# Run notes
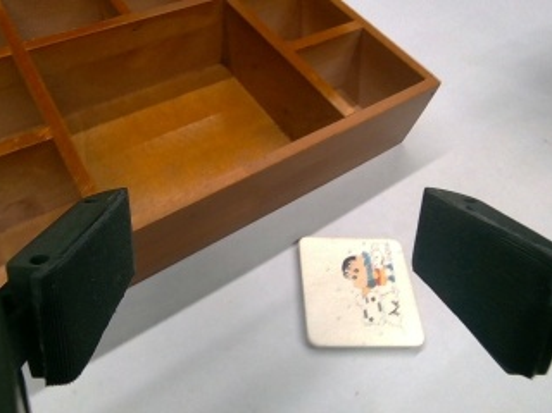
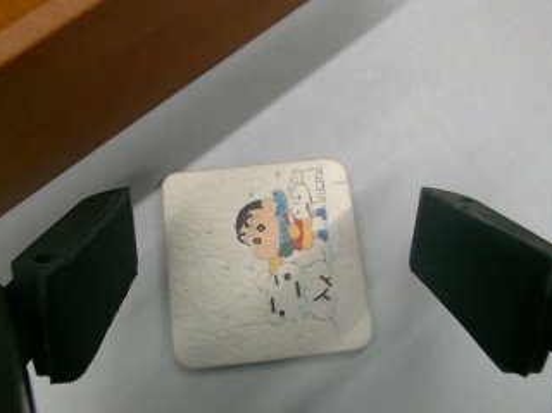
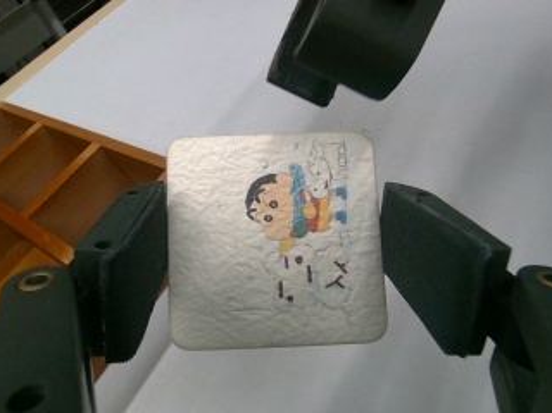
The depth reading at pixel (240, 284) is 9 centimeters.
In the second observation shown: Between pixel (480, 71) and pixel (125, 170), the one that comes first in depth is pixel (125, 170).
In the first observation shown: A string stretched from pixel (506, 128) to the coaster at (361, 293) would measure 19 centimeters.
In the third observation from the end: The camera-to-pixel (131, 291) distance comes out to 18 centimeters.
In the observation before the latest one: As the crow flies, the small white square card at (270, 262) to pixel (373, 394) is 5 centimeters.
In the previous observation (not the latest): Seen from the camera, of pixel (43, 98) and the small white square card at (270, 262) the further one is the small white square card at (270, 262).
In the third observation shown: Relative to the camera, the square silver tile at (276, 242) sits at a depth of 9 centimeters.
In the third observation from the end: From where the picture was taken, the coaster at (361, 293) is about 19 centimeters away.
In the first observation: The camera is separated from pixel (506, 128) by 28 centimeters.
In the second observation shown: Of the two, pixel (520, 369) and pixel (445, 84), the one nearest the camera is pixel (520, 369).
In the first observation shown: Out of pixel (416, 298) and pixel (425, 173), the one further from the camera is pixel (425, 173).
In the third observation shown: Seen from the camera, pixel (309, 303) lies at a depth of 9 centimeters.
